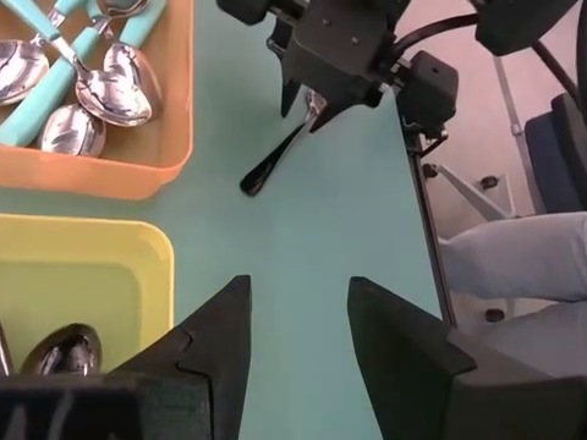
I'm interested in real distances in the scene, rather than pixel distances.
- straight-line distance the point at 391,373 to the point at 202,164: 25.6 cm.
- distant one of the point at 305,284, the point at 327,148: The point at 327,148.
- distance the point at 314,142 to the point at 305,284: 13.4 cm.
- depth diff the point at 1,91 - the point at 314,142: -12.8 cm.
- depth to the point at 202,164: 30.7 cm.
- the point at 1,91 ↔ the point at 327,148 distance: 25.6 cm.
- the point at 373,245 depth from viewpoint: 36.3 cm.
